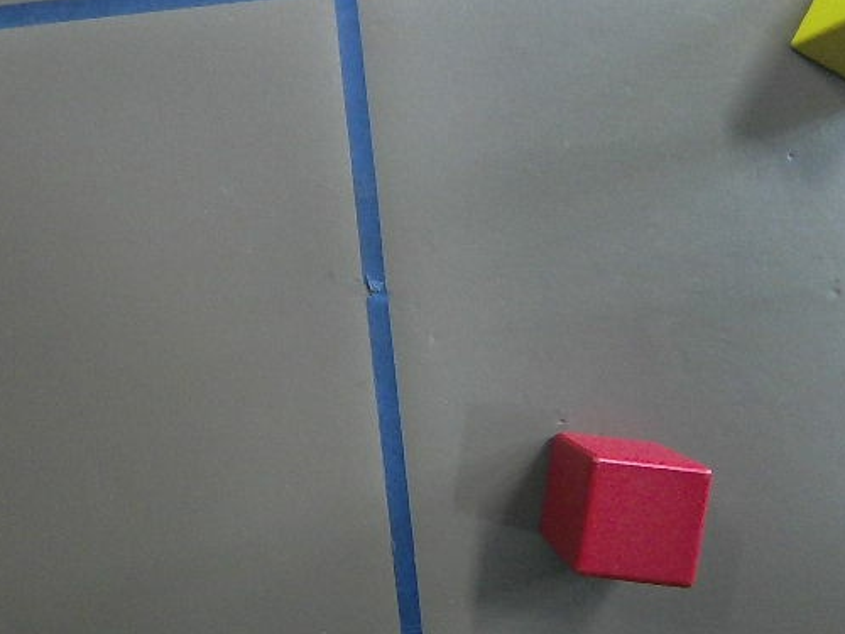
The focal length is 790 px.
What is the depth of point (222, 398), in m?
0.351
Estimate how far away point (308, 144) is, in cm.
34.3
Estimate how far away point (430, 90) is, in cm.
34.2
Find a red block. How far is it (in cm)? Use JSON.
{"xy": [626, 499], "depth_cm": 30.6}
